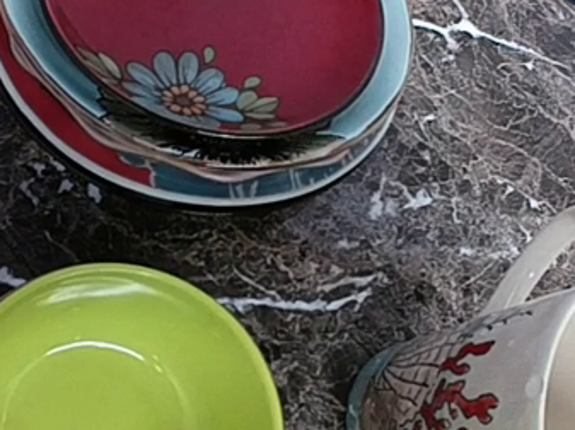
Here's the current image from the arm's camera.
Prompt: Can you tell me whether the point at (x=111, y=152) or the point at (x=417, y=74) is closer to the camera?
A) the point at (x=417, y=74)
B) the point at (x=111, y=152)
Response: B

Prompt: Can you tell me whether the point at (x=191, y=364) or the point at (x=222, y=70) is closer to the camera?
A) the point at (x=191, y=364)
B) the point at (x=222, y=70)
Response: A

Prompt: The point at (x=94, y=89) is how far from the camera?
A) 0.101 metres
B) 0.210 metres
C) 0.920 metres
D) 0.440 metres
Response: B

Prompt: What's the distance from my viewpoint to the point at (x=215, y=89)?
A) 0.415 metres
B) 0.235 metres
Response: B

